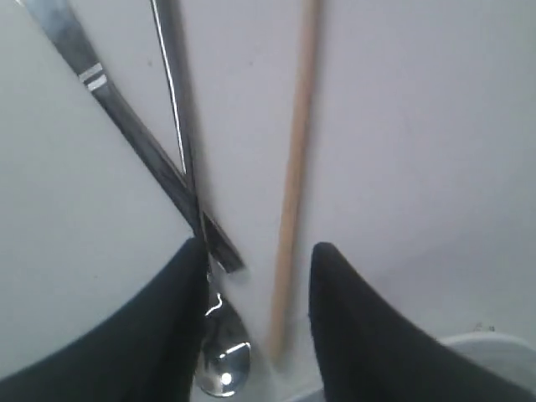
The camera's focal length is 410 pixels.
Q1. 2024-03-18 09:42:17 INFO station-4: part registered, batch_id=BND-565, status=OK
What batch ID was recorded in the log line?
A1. The recorded batch ID was BND-565.

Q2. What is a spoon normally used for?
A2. It is normally used for scooping, stirring or eating food.

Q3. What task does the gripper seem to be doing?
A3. Reaching to pick up a utensil

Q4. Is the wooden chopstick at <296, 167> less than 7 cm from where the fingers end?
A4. nope

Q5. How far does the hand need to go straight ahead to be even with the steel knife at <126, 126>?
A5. 10 cm

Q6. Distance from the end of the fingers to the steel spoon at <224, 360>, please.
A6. 11 cm

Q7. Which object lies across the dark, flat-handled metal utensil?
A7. The shiny metal spoon lies across it.

